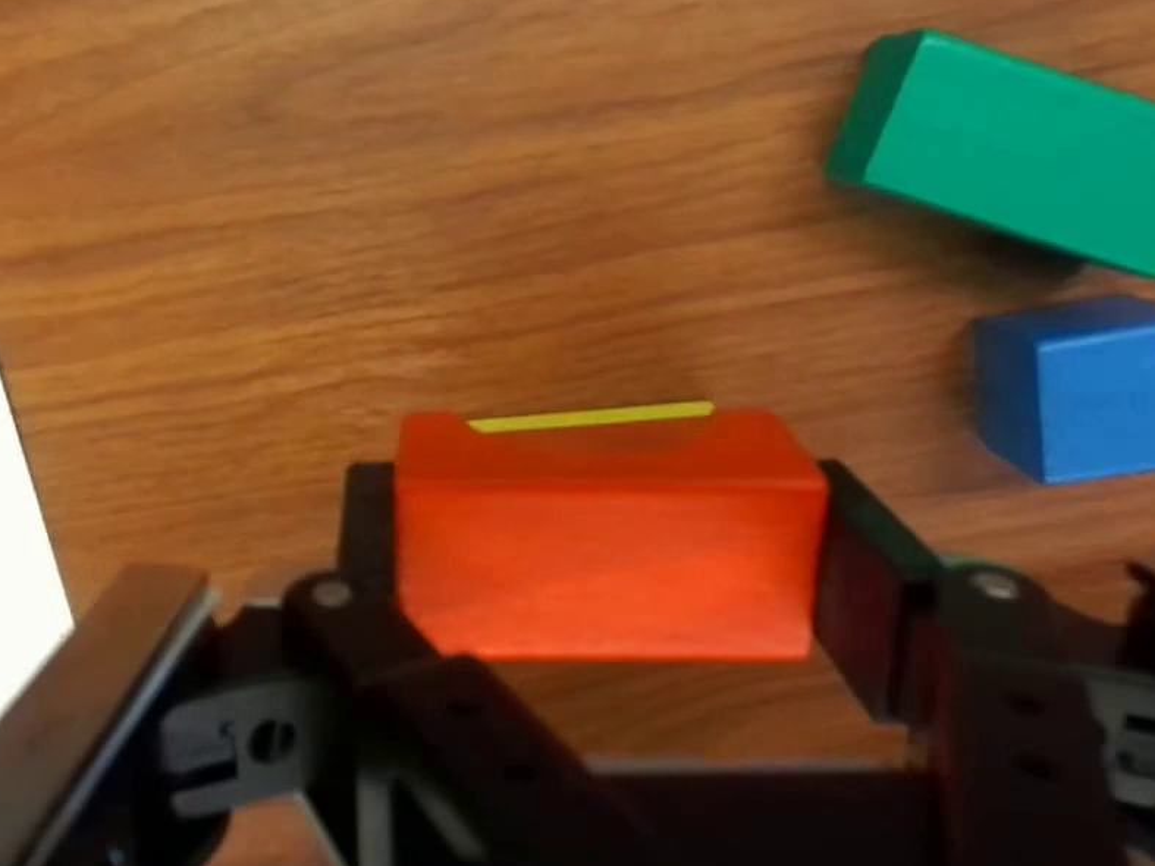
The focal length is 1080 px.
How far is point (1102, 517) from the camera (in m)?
0.241
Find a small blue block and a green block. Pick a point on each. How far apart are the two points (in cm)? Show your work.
Small blue block: at (1091, 364), depth: about 20.4 cm
Green block: at (1058, 159), depth: about 19.6 cm
Difference across the image: about 3.9 cm
Depth difference = 20.4 - 19.6 = 0.8 cm
Distance = sqrt(difference across the image^2 + depth difference^2) = sqrt(3.9^2 + 0.8^2) = 4.0 cm
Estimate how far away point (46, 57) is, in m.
0.239
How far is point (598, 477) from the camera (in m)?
0.153
